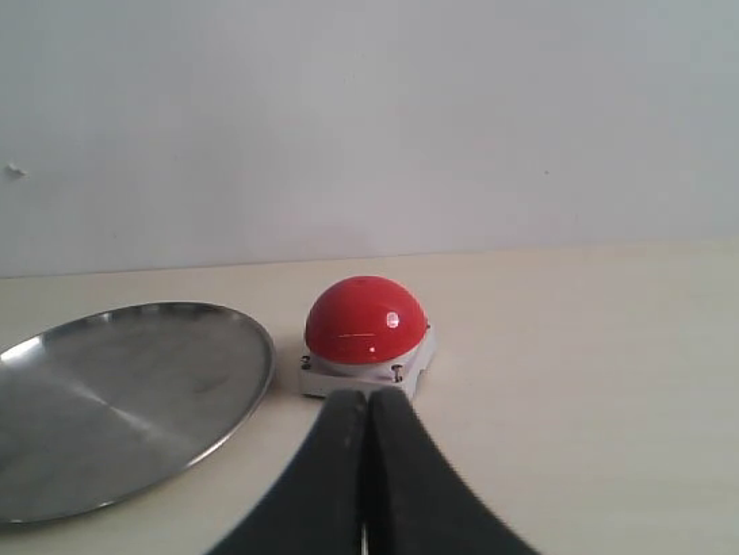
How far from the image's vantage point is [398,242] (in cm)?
70.6

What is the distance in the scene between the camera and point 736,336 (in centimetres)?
51.5

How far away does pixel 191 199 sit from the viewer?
27.72 inches

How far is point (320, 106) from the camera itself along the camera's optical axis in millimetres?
639

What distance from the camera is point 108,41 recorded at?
2.060 feet

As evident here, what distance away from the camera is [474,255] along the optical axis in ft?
2.274

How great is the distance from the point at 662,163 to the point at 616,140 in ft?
0.166

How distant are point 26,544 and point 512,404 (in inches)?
12.32

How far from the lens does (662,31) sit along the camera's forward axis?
0.578 m

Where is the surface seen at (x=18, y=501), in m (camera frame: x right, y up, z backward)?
(-0.219, -0.139, -0.424)

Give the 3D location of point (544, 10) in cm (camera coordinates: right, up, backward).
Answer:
(15.2, 23.3, -57.7)

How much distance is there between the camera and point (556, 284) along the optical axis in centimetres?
61.4

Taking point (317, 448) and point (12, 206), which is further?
point (12, 206)

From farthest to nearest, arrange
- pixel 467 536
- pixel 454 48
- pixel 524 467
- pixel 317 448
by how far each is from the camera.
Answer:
pixel 454 48 > pixel 524 467 > pixel 317 448 > pixel 467 536

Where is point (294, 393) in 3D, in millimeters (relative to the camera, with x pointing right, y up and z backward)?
(-56, -87, -503)

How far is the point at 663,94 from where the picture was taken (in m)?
0.604

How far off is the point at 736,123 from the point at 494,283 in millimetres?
262

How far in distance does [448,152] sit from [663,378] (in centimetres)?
28.9

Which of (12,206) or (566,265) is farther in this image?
(12,206)

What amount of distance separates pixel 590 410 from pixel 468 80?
0.320 meters

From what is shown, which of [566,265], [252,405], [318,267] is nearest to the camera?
[252,405]

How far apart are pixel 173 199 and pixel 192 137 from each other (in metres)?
0.076

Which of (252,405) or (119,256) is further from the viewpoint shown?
(119,256)
